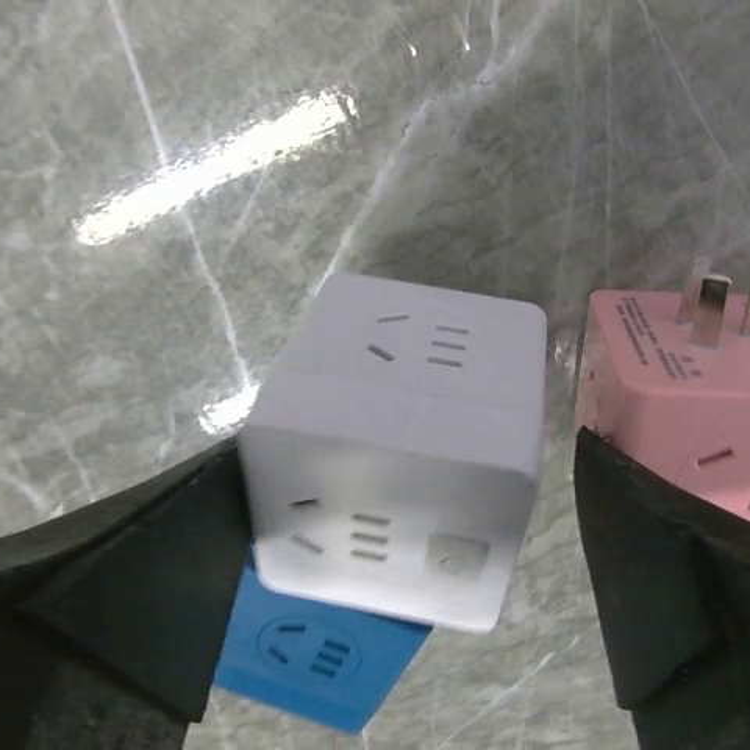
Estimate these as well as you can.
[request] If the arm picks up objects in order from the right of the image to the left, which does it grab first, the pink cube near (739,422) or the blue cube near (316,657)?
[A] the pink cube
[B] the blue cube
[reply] A
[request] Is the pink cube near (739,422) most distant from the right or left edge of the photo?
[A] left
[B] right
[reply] A
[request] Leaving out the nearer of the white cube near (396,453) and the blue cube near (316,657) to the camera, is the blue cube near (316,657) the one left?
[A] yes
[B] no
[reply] A
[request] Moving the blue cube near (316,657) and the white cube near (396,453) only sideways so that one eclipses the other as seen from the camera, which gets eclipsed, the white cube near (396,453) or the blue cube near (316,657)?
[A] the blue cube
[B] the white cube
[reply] A
